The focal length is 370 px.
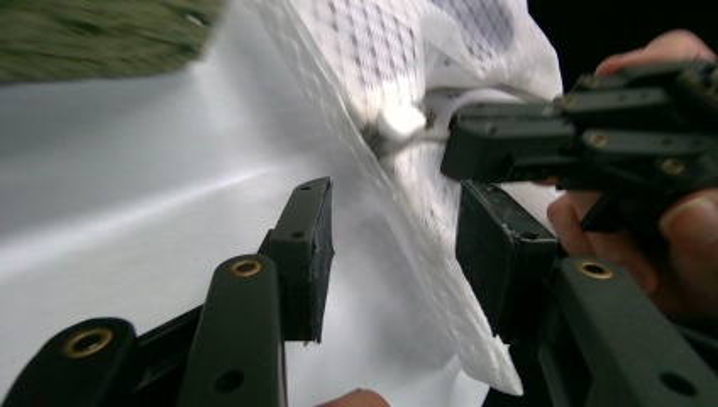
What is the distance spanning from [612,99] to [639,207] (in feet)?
0.13

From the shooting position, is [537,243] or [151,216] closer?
[537,243]

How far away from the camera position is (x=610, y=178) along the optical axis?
0.12m

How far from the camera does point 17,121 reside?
0.09 metres

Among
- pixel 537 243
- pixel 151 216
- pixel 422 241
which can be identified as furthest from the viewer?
pixel 422 241

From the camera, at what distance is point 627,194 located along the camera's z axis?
0.12 meters

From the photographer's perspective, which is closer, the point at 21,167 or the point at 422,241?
the point at 21,167

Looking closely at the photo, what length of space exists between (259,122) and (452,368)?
11.6cm

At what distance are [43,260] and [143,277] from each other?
0.063ft

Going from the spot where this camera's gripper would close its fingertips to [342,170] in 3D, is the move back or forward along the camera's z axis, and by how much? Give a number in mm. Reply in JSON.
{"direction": "forward", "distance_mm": 34}

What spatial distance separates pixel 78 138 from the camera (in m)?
0.09

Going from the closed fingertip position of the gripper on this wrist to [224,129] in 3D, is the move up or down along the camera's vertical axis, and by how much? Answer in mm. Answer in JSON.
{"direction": "up", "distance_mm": 26}

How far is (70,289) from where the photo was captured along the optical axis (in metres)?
0.08

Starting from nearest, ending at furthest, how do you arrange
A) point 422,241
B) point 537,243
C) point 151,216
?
point 537,243 → point 151,216 → point 422,241

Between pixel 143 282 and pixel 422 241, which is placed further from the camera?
pixel 422 241

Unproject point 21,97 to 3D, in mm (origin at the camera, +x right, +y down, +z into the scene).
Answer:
(-81, -25, 87)

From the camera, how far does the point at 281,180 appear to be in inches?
4.94

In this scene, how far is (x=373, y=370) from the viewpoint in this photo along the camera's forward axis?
0.12m

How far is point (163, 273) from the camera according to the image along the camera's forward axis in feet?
0.30

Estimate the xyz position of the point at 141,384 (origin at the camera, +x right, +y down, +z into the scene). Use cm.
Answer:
(-3.2, 2.6, 5.3)

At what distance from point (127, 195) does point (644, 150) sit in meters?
0.15

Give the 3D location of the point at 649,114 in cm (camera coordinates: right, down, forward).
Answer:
(10.4, -3.2, 13.1)

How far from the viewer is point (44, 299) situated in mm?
75

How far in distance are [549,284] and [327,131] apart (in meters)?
0.10

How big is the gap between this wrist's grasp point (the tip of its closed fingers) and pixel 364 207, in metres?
0.03

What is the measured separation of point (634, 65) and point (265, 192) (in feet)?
0.48

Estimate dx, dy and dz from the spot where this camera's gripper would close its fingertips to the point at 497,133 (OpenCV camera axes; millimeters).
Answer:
(33, -24, 3)
